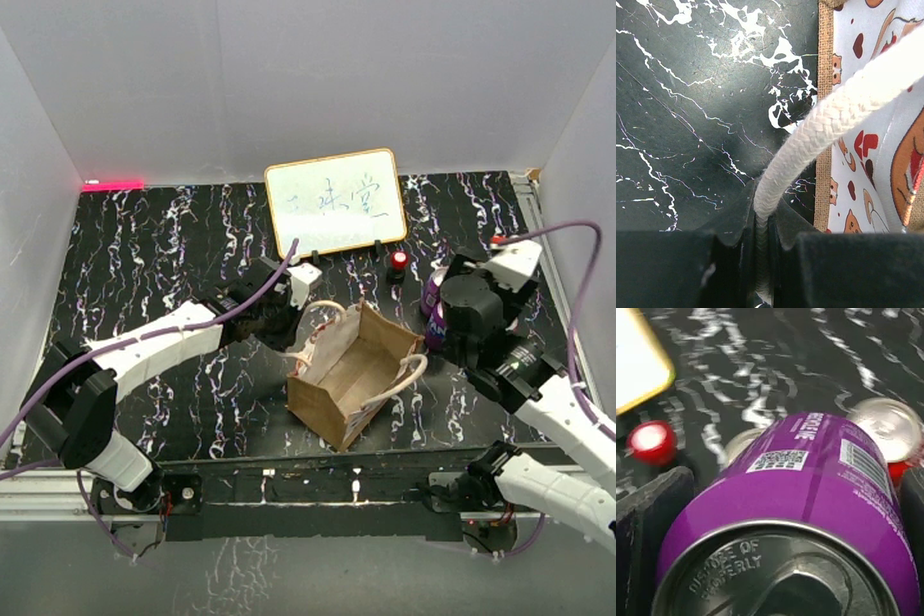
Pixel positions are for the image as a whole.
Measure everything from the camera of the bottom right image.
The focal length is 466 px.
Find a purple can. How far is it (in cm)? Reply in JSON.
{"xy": [800, 497], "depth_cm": 10.5}
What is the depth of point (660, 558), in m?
0.102
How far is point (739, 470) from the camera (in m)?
0.121
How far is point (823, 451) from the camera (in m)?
0.132
